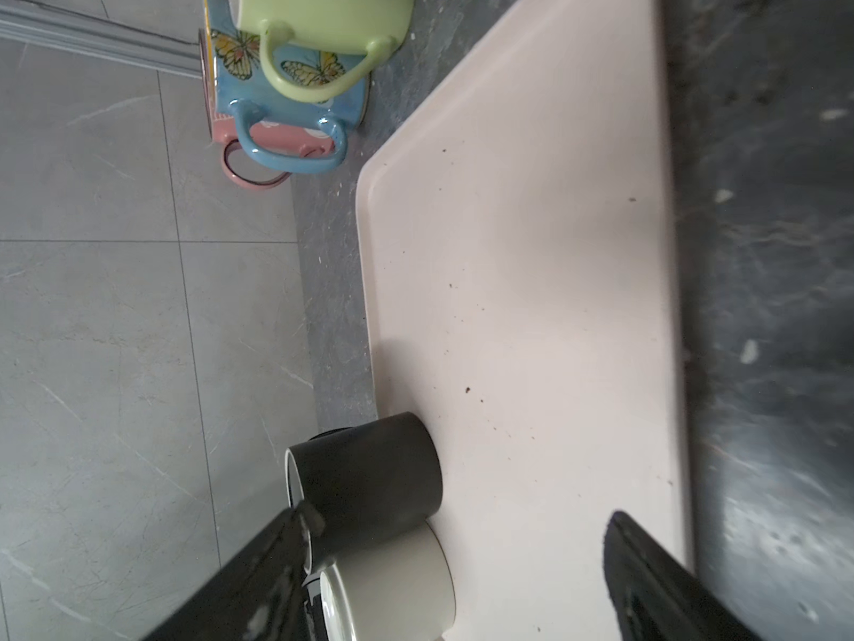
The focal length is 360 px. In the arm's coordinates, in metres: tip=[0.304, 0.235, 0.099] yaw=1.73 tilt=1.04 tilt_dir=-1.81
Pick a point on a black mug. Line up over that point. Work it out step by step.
Black mug: pixel (365, 473)
Going straight down, the gripper lands at: (631, 443)
Gap right in the picture: about -0.157 m
Gap up in the picture: about -0.066 m
Picture right, in the arm's axes = (cos(yaw), sin(yaw)) = (cos(1.73), sin(1.73)) = (-0.159, 0.987)
Picture up, in the arm's axes = (-sin(yaw), cos(yaw)) = (-0.987, -0.159)
Move = gap right * picture right + gap up * picture up = -0.157 * (-0.159, 0.987) + (-0.066) * (-0.987, -0.159) = (0.090, -0.144) m
New position = tip + move = (0.304, 0.235) + (0.090, -0.144) = (0.394, 0.091) m
Distance to move = sqrt(0.090^2 + (-0.144)^2) = 0.170 m
Lined up before moving (within 0.02 m)? 0.170 >= 0.02, so no
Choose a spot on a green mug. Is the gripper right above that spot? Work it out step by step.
Green mug: pixel (361, 28)
Going straight down, the gripper lands at: (631, 443)
Gap right in the picture: about -0.169 m
Gap up in the picture: about 0.209 m
Picture right, in the arm's axes = (cos(yaw), sin(yaw)) = (cos(1.73), sin(1.73)) = (-0.159, 0.987)
Picture up, in the arm's axes = (-sin(yaw), cos(yaw)) = (-0.987, -0.159)
Move = gap right * picture right + gap up * picture up = -0.169 * (-0.159, 0.987) + 0.209 * (-0.987, -0.159) = (-0.179, -0.200) m
New position = tip + move = (0.304, 0.235) + (-0.179, -0.200) = (0.125, 0.035) m
Distance to move = sqrt((-0.179)^2 + (-0.200)^2) = 0.268 m
Lined up (within 0.02 m)? 0.268 >= 0.02, so no
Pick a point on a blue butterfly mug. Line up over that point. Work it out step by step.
Blue butterfly mug: pixel (251, 101)
Going straight down, the gripper lands at: (631, 443)
Gap right in the picture: about -0.256 m
Gap up in the picture: about 0.185 m
Picture right, in the arm's axes = (cos(yaw), sin(yaw)) = (cos(1.73), sin(1.73)) = (-0.159, 0.987)
Picture up, in the arm's axes = (-sin(yaw), cos(yaw)) = (-0.987, -0.159)
Move = gap right * picture right + gap up * picture up = -0.256 * (-0.159, 0.987) + 0.185 * (-0.987, -0.159) = (-0.142, -0.282) m
New position = tip + move = (0.304, 0.235) + (-0.142, -0.282) = (0.162, -0.047) m
Distance to move = sqrt((-0.142)^2 + (-0.282)^2) = 0.316 m
Lined up before moving (within 0.02 m)? 0.316 >= 0.02, so no
